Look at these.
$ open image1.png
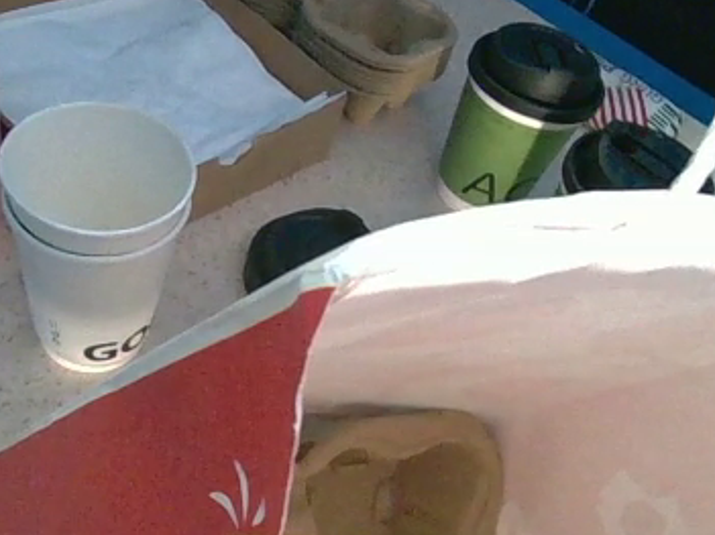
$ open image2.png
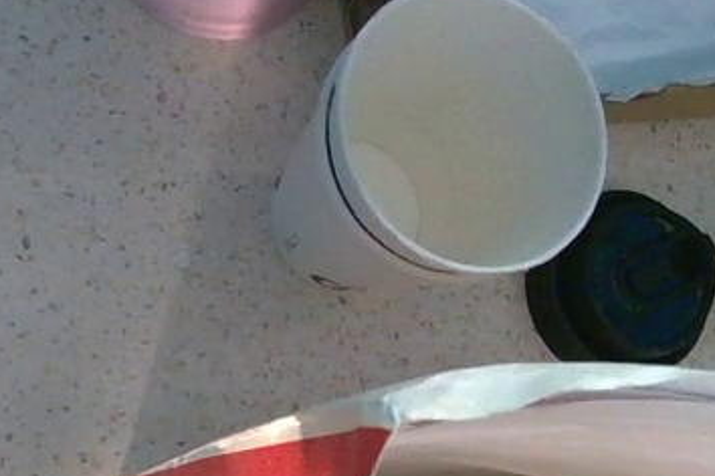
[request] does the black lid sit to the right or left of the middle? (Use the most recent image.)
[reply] right
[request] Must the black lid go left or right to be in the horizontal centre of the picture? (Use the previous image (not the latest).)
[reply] left
